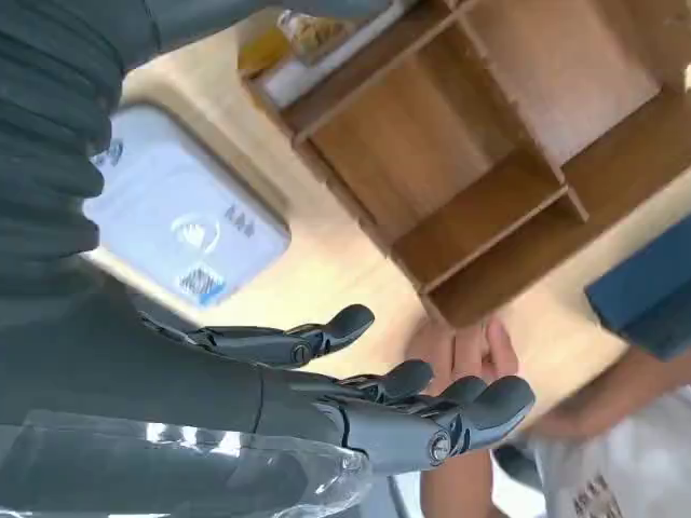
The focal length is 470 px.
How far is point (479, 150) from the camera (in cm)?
31.4
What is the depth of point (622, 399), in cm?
62.9
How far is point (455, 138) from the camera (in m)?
0.31
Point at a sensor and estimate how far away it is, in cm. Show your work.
Pixel: (180, 232)
Endpoints: (123, 262), (219, 163)
Size in pixels = sqrt((219 - 123)^2 + (262 - 163)^2) = 138 px
Real size ≈ 8.3 cm
Distance = focal length * real size / size in pixels = 470 * 8.3 / 138 = 28.3 cm
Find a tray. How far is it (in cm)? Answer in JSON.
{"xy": [493, 162], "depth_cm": 31.9}
